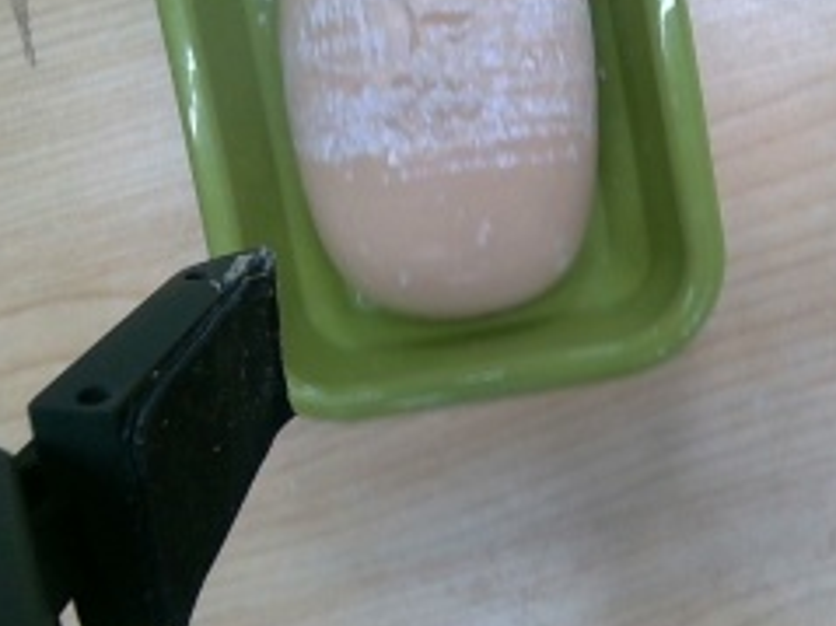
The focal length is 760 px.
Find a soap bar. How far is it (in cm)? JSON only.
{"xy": [435, 12], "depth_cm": 13.3}
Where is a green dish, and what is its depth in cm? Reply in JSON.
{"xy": [376, 361], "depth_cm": 15.1}
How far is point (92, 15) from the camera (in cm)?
17.2
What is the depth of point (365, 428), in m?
0.178
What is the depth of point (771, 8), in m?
0.162
